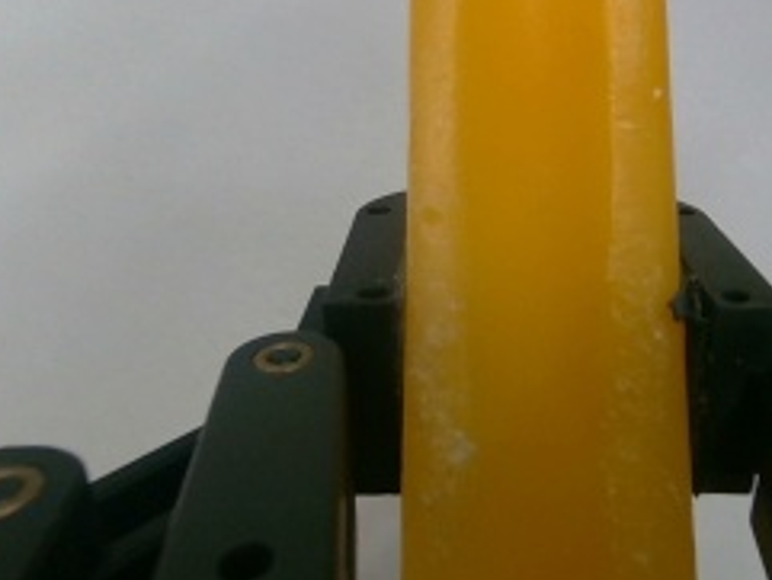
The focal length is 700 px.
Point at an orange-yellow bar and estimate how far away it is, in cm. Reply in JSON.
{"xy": [549, 501], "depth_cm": 7.6}
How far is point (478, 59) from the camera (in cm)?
8.9
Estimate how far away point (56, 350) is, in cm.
17.3
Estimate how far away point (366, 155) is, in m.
0.202
